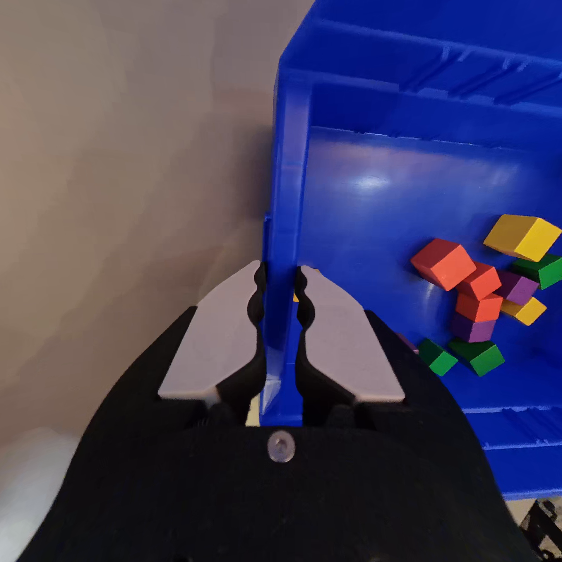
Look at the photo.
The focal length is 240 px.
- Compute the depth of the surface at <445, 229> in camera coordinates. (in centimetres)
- Around 18.4 centimetres.
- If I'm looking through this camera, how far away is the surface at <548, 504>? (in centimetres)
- Around 201.0 centimetres.
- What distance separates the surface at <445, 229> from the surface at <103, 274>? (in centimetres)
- Around 25.9 centimetres.
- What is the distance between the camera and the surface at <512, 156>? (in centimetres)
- Around 17.0 centimetres.
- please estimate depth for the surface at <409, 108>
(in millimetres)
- Around 126 millimetres.
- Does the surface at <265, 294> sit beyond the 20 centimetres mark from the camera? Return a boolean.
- False
